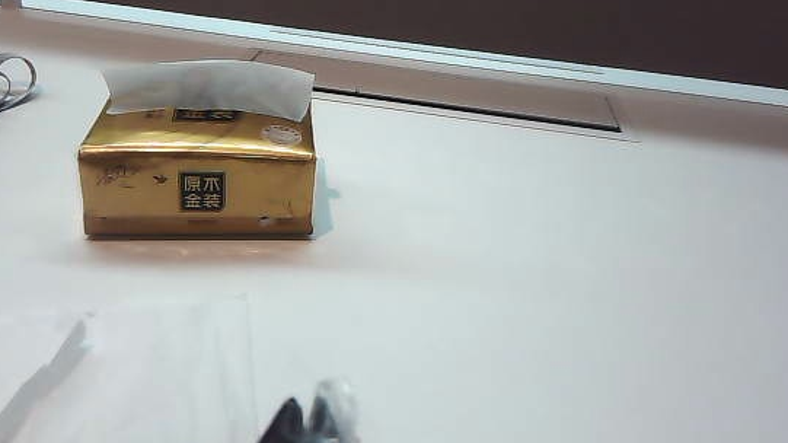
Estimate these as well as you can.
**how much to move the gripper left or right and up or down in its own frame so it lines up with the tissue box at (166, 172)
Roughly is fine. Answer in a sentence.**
Shift 11 cm left and 13 cm down.

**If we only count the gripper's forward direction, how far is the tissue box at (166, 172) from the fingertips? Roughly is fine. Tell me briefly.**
Roughly 26 cm ahead of the tips.

